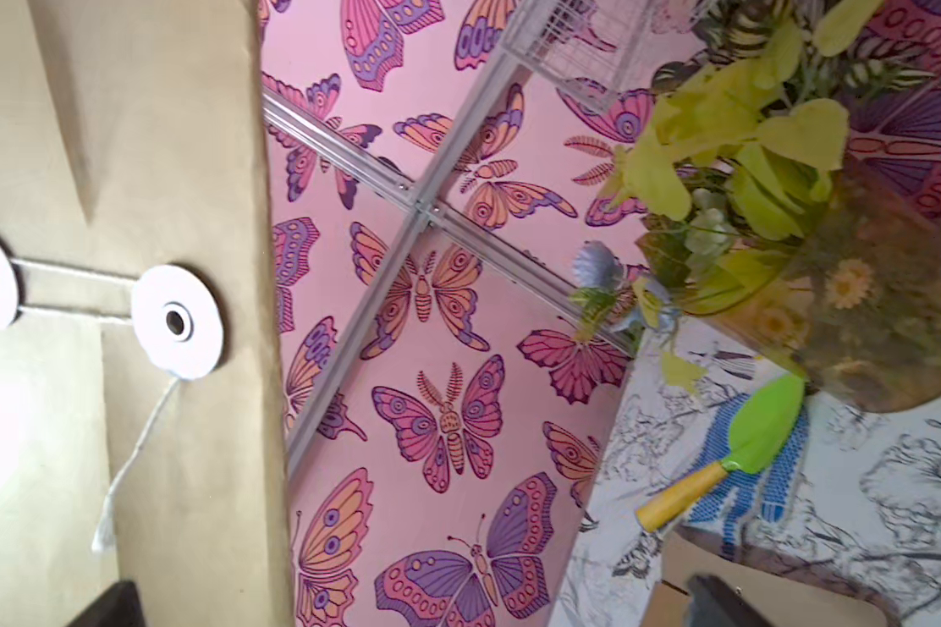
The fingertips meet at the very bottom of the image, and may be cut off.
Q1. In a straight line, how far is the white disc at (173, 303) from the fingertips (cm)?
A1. 7.0 centimetres

